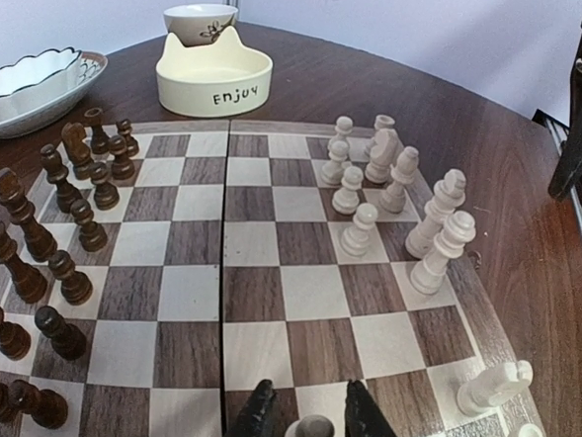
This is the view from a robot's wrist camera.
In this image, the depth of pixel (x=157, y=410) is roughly 10.6 cm.
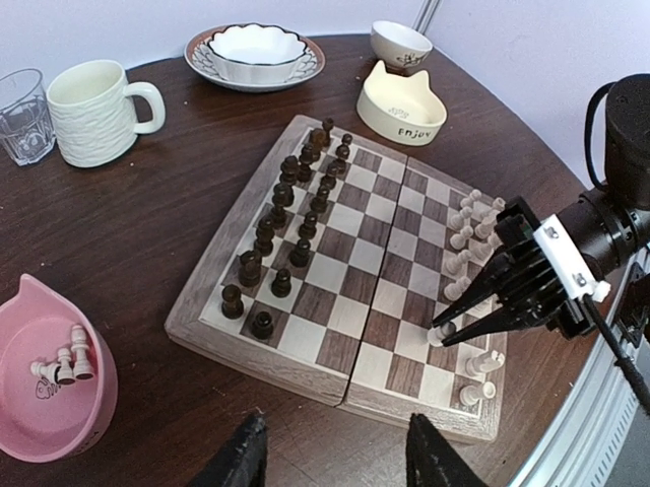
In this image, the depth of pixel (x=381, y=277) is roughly 29.6 cm.
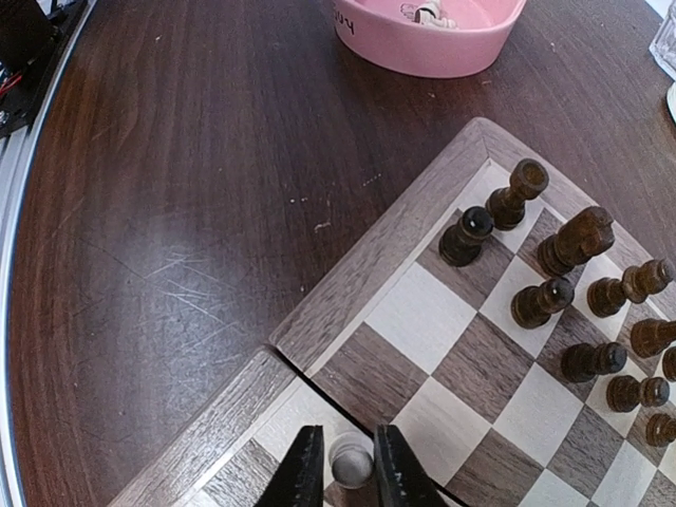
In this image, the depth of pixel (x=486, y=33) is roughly 16.7 cm.
